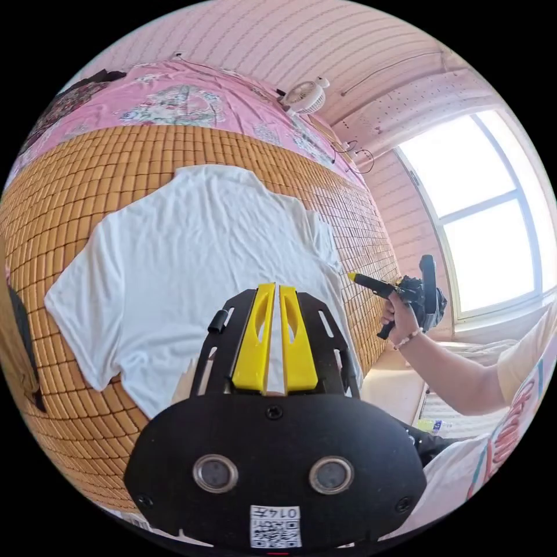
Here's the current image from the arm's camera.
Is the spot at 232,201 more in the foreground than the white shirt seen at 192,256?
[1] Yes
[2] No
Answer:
[2]
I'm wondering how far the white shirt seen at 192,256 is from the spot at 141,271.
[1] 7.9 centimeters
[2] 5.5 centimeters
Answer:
[1]
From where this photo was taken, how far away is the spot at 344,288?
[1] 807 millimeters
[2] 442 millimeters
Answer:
[2]
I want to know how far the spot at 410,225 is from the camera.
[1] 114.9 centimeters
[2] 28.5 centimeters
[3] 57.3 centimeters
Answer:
[1]
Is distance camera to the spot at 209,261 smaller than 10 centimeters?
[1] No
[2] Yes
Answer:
[1]
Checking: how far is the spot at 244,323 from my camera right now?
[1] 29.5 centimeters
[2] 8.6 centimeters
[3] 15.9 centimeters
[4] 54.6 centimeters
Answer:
[2]
